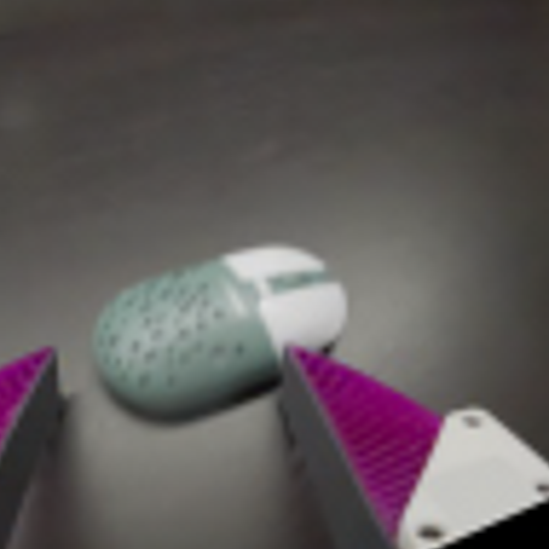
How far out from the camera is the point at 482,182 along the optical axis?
321mm

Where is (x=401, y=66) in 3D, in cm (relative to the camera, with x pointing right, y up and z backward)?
(12.4, 18.2, -42.9)

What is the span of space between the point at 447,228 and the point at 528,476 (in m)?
0.22

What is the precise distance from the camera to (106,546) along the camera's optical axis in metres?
0.16

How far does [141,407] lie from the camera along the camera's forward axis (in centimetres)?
18.9

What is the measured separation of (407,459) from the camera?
0.339 feet

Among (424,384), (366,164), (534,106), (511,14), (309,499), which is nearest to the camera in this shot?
(309,499)

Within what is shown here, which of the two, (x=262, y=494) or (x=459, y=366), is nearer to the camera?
(x=262, y=494)

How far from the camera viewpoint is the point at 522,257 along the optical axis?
0.27 metres

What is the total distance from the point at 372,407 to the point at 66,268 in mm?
175

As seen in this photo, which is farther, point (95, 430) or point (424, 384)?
point (424, 384)

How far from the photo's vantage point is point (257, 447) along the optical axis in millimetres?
192

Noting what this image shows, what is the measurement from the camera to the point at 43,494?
16.5cm

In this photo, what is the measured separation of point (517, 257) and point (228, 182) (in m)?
0.18

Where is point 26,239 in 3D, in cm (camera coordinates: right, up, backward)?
(-13.2, 1.5, -25.0)

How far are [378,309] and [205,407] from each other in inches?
3.78

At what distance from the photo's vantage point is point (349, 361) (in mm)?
224

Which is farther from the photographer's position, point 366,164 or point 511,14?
point 511,14

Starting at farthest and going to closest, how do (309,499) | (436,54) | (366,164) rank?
(436,54), (366,164), (309,499)

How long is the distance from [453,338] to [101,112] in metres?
0.28

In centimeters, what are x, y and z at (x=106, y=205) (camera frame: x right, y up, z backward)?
(-9.5, 3.8, -27.6)

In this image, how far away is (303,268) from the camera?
0.748 ft

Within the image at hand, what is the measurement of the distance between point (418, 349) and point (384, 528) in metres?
0.16
